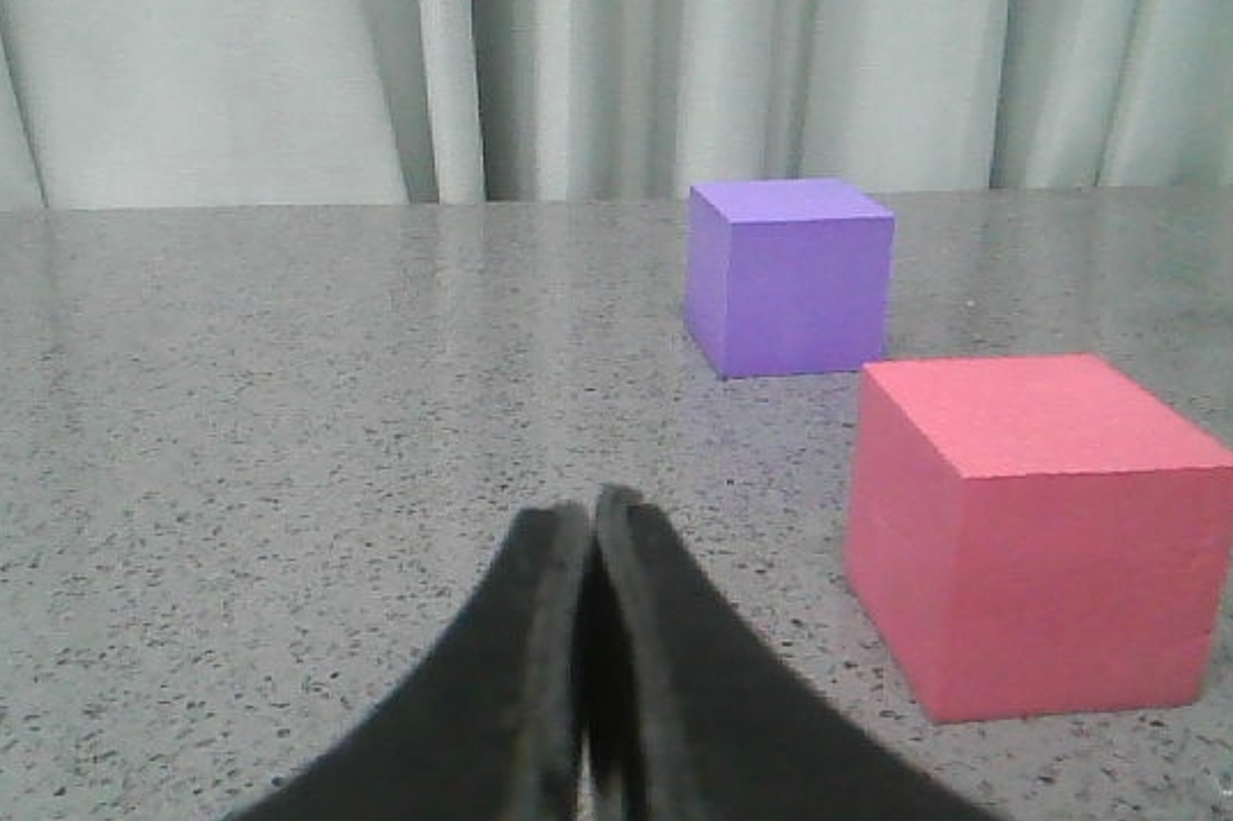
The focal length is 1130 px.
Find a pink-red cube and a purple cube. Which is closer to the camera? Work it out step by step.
Pink-red cube: at (1031, 532), depth ≈ 23.2 cm
Purple cube: at (790, 274), depth ≈ 40.6 cm
Depths: 23.2 < 40.6
Answer: pink-red cube
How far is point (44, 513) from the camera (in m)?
0.325
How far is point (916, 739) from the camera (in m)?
0.241
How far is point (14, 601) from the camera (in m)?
0.286
